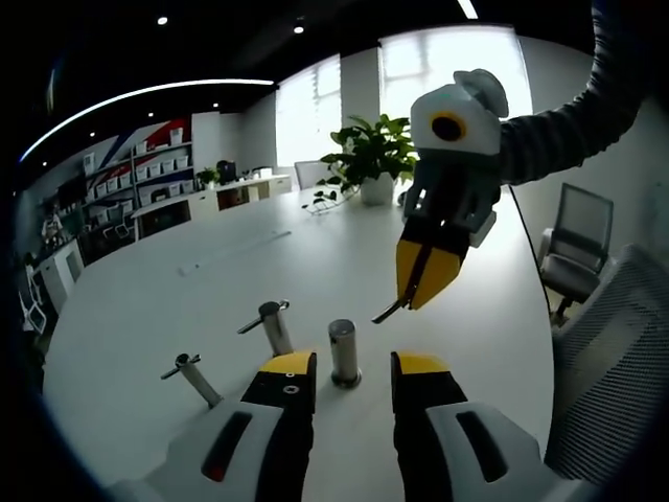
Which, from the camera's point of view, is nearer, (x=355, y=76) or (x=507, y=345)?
(x=507, y=345)

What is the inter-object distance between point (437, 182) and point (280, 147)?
4.447 m

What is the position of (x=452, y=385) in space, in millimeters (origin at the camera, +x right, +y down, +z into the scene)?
(41, 52, 71)

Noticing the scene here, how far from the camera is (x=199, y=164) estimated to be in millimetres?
3849

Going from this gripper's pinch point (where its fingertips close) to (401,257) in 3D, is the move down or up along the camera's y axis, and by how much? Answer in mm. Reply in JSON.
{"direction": "up", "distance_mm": 57}

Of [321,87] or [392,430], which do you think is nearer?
[392,430]

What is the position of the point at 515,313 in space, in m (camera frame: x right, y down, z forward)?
(0.227, 0.078, 0.232)

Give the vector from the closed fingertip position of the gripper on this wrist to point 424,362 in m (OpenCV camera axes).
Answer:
(0.033, -0.007, -0.022)

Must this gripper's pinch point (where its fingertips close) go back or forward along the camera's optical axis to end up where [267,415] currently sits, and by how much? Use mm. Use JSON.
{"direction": "back", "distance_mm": 63}

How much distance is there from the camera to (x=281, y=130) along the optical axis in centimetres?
368.6

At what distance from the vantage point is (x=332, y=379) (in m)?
0.176

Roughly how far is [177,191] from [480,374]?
5.206 metres

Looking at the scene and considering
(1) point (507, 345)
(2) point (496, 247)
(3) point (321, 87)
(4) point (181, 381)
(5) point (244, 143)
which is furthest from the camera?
(5) point (244, 143)

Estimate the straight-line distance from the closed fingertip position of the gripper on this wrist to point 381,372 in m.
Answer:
0.086

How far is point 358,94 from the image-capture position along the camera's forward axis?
234.1 cm

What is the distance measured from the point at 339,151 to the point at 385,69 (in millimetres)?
1414

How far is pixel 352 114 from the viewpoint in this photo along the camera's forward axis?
98.38 inches

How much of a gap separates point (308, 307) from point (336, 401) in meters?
0.138

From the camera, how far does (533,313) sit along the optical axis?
0.224 metres

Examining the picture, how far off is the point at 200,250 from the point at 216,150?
515.9 cm

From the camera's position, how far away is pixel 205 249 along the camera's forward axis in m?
0.479

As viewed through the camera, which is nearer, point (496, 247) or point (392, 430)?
point (392, 430)

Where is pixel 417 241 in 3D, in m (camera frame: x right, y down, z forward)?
(0.052, -0.011, 0.161)

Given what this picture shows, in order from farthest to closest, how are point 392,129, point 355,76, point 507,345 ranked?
point 355,76 > point 392,129 > point 507,345

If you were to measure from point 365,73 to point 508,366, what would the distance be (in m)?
3.195

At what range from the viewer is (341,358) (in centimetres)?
15.5

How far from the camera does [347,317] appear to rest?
0.258 metres
